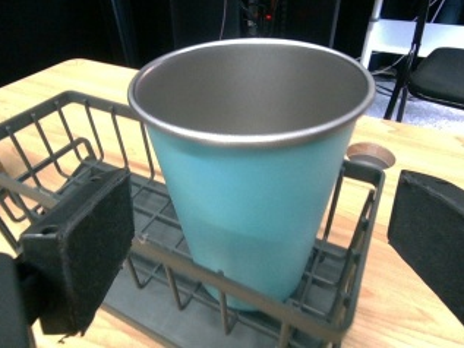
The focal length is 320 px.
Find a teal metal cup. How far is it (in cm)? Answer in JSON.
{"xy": [249, 104], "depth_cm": 15.9}
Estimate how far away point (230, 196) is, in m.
0.100
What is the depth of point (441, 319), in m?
0.201
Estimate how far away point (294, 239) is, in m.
0.123
